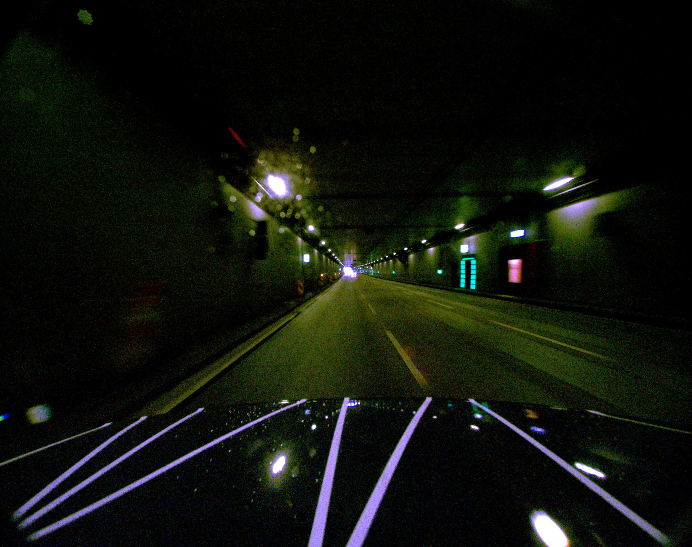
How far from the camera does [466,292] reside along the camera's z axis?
16124mm

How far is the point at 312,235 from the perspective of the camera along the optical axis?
70.3 ft

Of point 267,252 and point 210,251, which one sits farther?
point 267,252

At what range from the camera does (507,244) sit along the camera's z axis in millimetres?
13790

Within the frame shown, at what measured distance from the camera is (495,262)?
1501cm

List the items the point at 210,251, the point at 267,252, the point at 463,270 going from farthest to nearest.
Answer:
1. the point at 463,270
2. the point at 267,252
3. the point at 210,251

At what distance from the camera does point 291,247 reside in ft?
48.4

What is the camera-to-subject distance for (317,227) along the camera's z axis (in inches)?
704

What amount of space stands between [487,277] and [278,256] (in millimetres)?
13239

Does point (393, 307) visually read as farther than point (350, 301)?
No

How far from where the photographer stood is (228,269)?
701 cm

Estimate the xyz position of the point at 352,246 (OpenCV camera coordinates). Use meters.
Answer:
(0.62, -3.97, 32.73)

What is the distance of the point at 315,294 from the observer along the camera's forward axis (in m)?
18.4

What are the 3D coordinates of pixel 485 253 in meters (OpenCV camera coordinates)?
(9.13, -1.48, 16.07)

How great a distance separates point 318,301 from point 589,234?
12.7 meters

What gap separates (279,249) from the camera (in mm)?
12270

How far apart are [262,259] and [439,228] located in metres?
15.7

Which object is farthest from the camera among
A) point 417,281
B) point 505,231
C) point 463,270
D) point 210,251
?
point 417,281

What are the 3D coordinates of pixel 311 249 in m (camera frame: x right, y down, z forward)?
(-3.31, -2.45, 22.19)

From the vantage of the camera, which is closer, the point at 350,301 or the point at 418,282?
the point at 350,301

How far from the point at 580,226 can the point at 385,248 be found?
89.8 ft

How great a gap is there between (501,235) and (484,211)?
1.70m

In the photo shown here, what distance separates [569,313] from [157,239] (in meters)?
11.7
